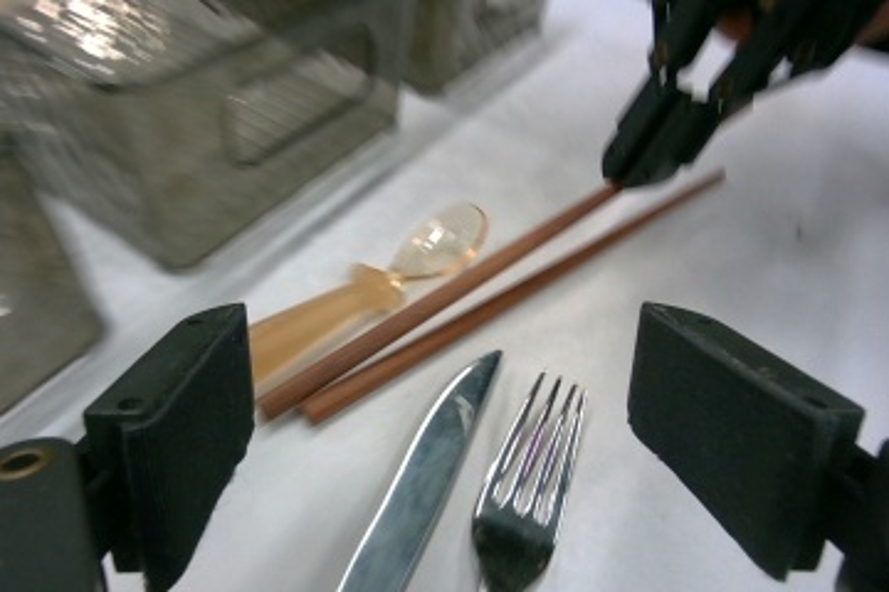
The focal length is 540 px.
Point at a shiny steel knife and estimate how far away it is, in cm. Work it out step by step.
Position in the image: (428, 474)
Edge pixels: (404, 464), (451, 487)
Apparent size = √((451 - 404)² + (487 - 464)²) = 52 px
Actual size ≈ 1.5 cm
Distance from the camera = focal length × actual size / apparent size = 540 × 1.5 / 52 = 15.6 cm
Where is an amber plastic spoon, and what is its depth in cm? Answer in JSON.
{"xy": [371, 297], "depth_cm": 19.6}
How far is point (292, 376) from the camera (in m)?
0.175
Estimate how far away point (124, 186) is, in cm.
17.9
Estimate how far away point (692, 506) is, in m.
0.163
